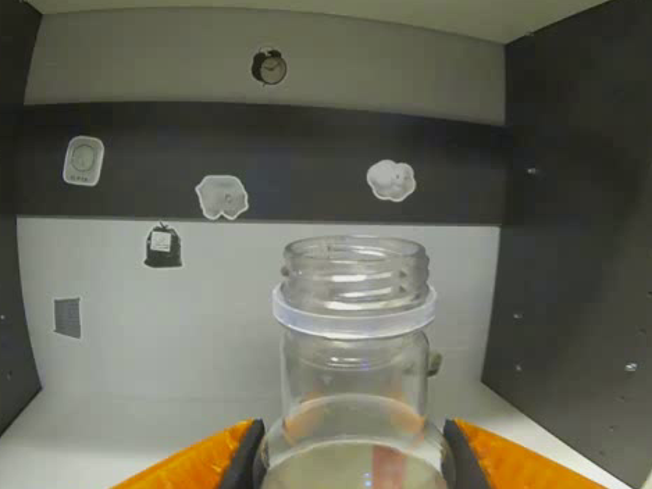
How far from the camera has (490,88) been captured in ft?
1.326

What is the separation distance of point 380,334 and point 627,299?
0.254 meters

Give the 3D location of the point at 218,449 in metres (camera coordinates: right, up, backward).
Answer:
(-0.035, -0.073, -0.124)

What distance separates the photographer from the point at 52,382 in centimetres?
37.2

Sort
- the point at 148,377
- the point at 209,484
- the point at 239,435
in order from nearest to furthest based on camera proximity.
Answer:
the point at 209,484 < the point at 239,435 < the point at 148,377

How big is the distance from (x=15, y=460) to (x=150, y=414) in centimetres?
14.5

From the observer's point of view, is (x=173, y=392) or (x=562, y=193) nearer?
(x=562, y=193)

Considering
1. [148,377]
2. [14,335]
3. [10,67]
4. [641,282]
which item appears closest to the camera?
[641,282]

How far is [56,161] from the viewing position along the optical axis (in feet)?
1.110

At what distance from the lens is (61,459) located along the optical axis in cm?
26.4

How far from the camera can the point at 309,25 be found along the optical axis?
1.181ft

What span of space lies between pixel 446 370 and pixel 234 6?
0.465 metres

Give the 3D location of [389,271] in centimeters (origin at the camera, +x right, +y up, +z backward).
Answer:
(1.4, -0.7, -10.0)

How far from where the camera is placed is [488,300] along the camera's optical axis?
444 mm

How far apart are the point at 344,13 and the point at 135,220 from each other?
284mm

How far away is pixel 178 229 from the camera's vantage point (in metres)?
0.373

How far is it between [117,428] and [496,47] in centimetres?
55.6

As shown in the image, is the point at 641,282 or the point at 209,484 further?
the point at 641,282

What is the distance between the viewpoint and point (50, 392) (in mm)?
368

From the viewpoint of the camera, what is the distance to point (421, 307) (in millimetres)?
100

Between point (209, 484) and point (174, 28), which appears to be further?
point (174, 28)

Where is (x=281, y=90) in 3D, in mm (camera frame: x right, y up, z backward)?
(-41, 152, -367)

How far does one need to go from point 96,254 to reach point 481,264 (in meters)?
0.372
